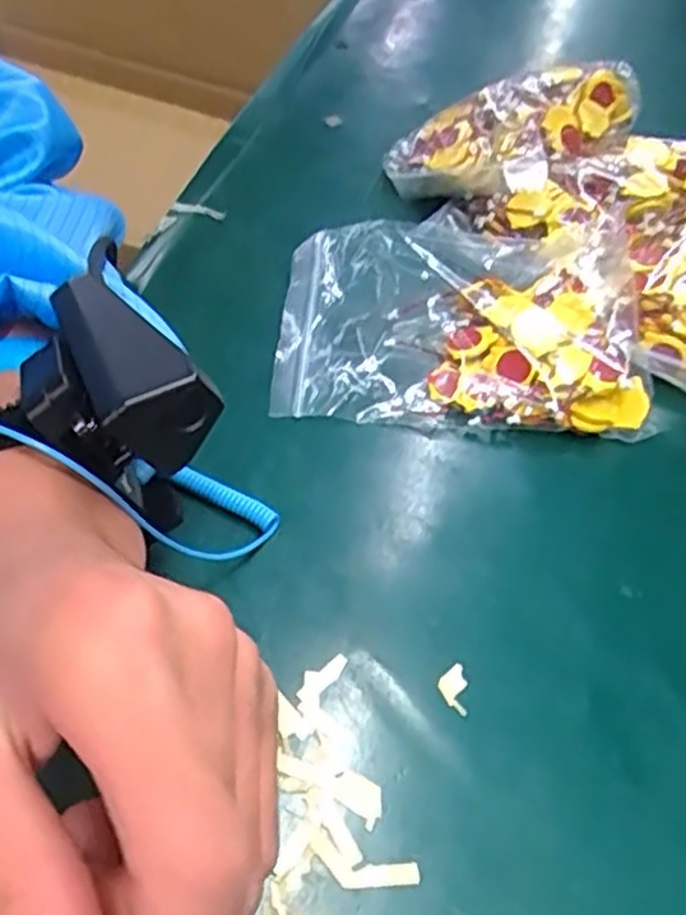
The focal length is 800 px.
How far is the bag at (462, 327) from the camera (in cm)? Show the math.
Edges: (274, 361), (650, 376)
Actual size ≈ 17.5 cm
Apparent size = √((650 - 274)² + (376 - 361)²) = 376 px
Distance from the camera = focal length · actual size / apparent size = 800 · 17.5 / 376 = 37.2 cm
